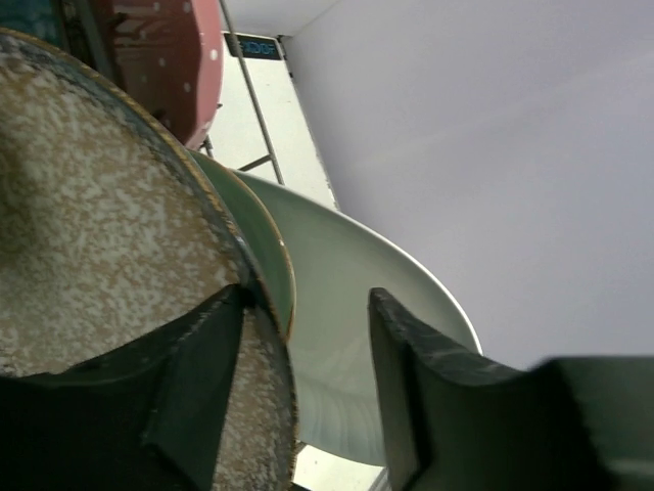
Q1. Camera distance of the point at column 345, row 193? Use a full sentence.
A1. Along the camera's viewing axis, the point at column 345, row 193 is 70.8 cm out.

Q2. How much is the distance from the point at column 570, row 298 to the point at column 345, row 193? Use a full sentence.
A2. From the point at column 570, row 298 to the point at column 345, row 193 it is 37.9 cm.

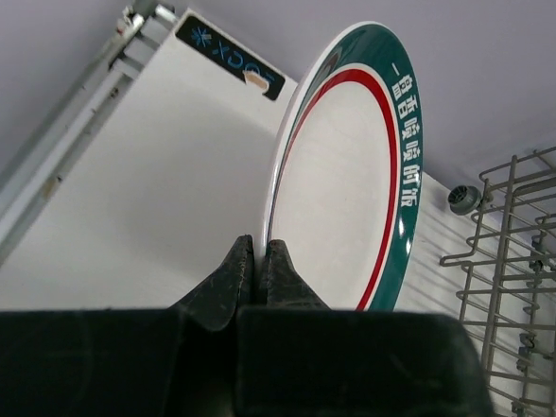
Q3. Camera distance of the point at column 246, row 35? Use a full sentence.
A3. Along the camera's viewing axis, the point at column 246, row 35 is 35.4 cm out.

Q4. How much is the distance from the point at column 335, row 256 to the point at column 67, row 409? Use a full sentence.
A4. From the point at column 335, row 256 to the point at column 67, row 409 it is 20.2 cm.

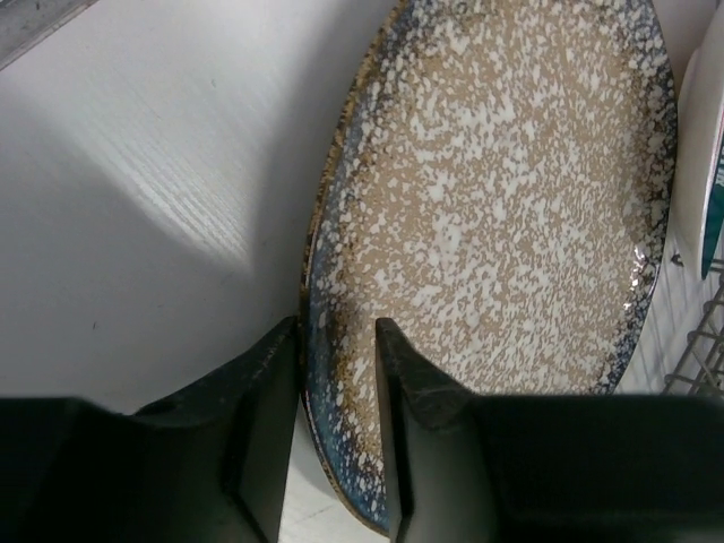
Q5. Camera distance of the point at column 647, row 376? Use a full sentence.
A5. Along the camera's viewing axis, the point at column 647, row 376 is 37.7 cm out.

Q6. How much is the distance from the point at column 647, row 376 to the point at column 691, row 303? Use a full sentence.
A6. From the point at column 647, row 376 to the point at column 691, row 303 it is 8.6 cm.

